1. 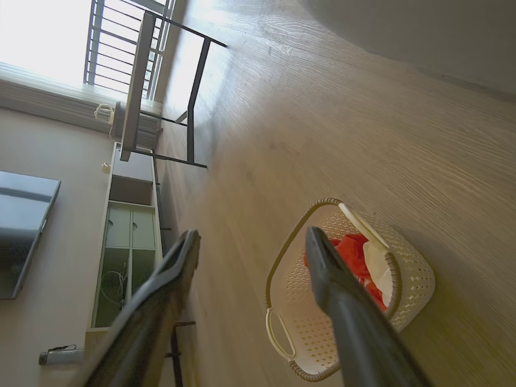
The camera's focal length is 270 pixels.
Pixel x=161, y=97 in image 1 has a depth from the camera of 3.64 m.
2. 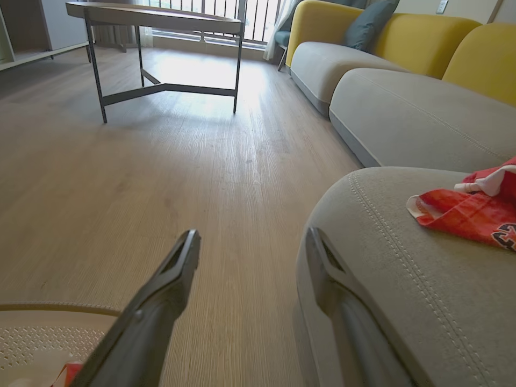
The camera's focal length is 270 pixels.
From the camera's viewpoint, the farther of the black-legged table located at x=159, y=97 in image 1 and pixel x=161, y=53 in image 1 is the black-legged table located at x=159, y=97 in image 1.
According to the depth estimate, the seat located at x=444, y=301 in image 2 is 0.23 m from the camera.
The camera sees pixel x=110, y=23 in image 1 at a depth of 3.15 m.
